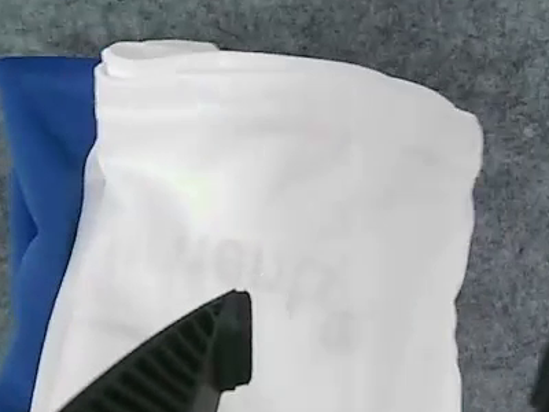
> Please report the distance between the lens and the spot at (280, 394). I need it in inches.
That's 8.1 inches.
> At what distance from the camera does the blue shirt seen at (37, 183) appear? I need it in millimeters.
Depth: 223 millimeters.
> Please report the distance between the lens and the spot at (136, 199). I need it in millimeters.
It's about 213 millimeters away.
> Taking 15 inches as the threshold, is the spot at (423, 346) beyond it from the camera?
No.
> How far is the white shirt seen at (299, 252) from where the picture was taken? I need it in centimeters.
Looks like 21.1 centimeters.
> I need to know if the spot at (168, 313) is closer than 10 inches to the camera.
Yes.
